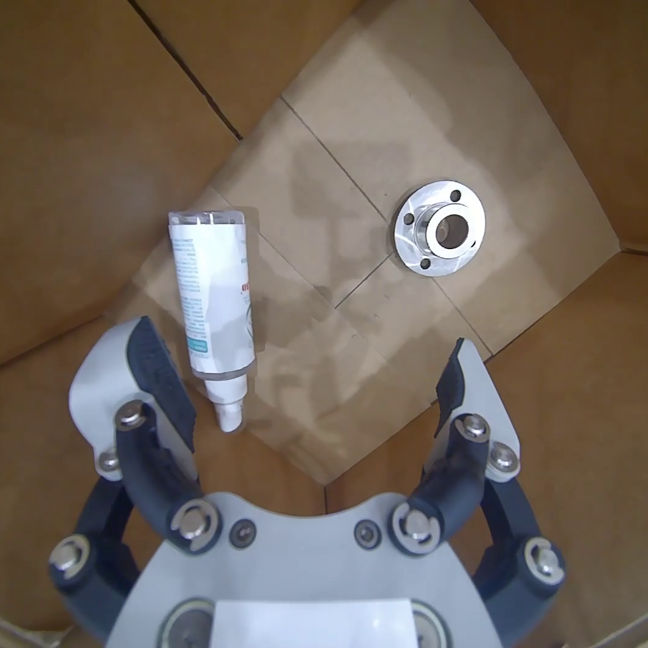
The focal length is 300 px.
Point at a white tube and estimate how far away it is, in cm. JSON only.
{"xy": [213, 296], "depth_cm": 15.6}
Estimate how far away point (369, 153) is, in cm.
17.1
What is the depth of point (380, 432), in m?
0.23
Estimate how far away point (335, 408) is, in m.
0.23
